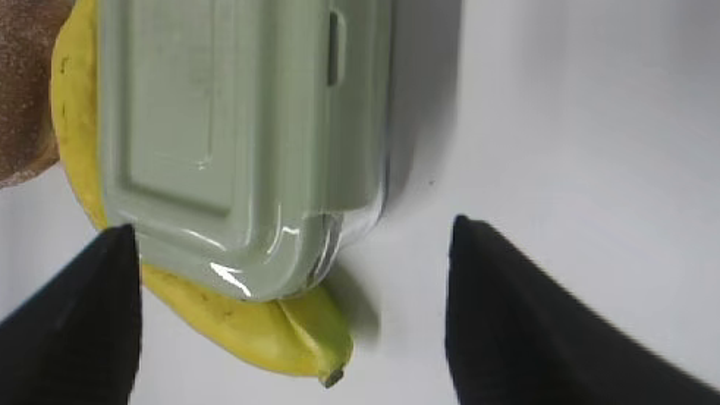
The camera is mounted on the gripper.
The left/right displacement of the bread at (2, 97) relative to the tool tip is 123 mm to the left.
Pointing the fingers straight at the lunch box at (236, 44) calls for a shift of 13 mm to the left and 12 mm up.
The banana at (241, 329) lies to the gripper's left.
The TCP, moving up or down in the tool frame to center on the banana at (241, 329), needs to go 88 mm down.
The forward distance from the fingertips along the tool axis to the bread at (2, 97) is 197 mm.
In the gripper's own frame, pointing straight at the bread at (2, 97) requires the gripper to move down.
